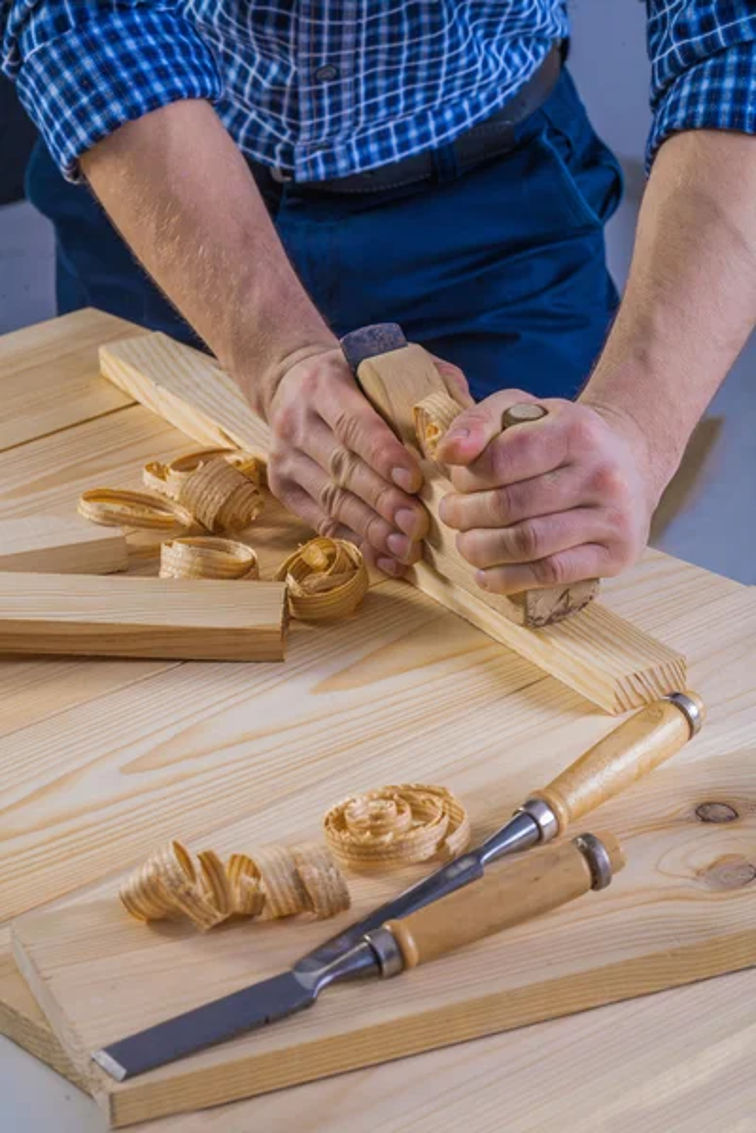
Could you estimate how far the wooden plank located at column 446, row 569 is from the camera?
113.6 centimeters.
At what distance from the camera does the curled wood shaving located at column 235, row 884 appear?
92.7 centimeters.
How do the point at column 59, row 676 and the point at column 246, row 218 compare, which is closer to the camera?
The point at column 59, row 676.
How much greater is the camera distance to the black leather belt located at column 465, row 144 than to the point at column 384, row 879?
54.4 centimeters.
the point at column 558, row 510 further from lens than the denim pants
No.
